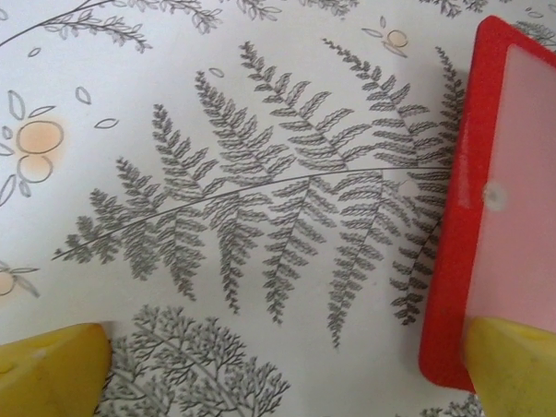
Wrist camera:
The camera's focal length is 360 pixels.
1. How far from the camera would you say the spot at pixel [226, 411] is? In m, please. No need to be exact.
0.10 m, roughly.
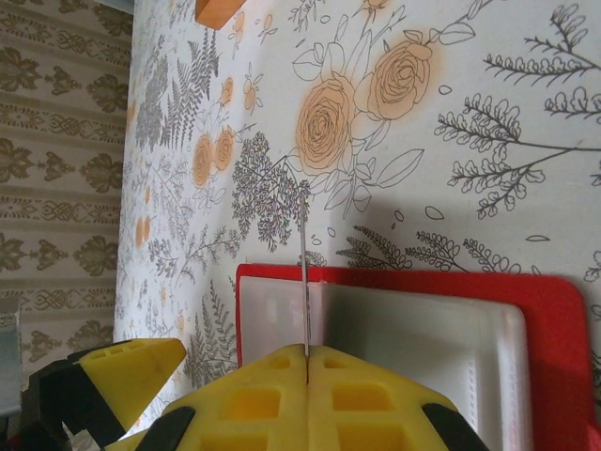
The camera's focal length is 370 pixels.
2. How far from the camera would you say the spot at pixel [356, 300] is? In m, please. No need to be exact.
0.12 m, roughly.
